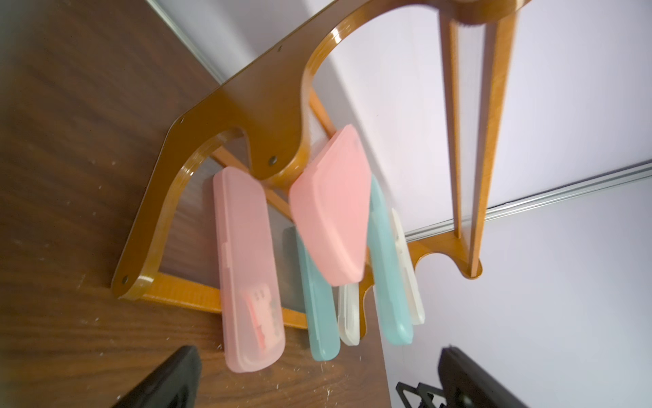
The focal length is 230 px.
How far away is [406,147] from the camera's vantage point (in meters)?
0.544

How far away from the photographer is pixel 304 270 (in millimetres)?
388

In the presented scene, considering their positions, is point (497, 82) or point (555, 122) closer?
point (497, 82)

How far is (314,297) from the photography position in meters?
0.373

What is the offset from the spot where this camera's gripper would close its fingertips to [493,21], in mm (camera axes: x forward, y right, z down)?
(22, 85, -146)

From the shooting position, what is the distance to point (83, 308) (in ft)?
0.536

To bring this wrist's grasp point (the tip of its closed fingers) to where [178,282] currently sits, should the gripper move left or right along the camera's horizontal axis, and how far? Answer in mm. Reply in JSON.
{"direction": "left", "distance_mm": 131}

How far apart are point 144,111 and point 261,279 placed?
0.709ft

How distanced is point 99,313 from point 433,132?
0.586 metres

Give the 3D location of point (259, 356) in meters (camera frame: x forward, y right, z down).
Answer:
(0.237, -0.069, 0.131)

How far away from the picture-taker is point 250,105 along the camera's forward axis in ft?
0.593

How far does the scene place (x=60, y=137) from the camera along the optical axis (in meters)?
0.180

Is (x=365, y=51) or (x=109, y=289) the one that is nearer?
(x=109, y=289)

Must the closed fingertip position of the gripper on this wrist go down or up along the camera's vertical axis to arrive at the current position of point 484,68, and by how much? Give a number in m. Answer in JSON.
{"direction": "up", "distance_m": 0.141}

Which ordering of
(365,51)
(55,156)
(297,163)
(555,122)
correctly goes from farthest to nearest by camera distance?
(555,122) → (365,51) → (55,156) → (297,163)

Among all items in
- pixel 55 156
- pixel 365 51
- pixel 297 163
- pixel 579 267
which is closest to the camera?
pixel 297 163

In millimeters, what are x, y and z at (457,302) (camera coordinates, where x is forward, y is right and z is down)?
(722, 412, 239)

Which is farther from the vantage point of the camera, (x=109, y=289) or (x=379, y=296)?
(x=379, y=296)

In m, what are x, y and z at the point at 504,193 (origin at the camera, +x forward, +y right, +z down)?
(0.692, 0.537, -0.079)

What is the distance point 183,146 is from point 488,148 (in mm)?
268

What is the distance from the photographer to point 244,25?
1.122 ft

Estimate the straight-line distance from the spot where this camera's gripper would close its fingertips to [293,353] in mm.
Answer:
295

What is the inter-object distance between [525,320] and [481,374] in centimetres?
77.4

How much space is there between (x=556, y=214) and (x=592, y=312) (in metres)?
0.255

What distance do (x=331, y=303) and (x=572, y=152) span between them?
0.686 m

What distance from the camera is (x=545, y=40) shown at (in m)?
0.369

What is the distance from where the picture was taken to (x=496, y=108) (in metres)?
0.156
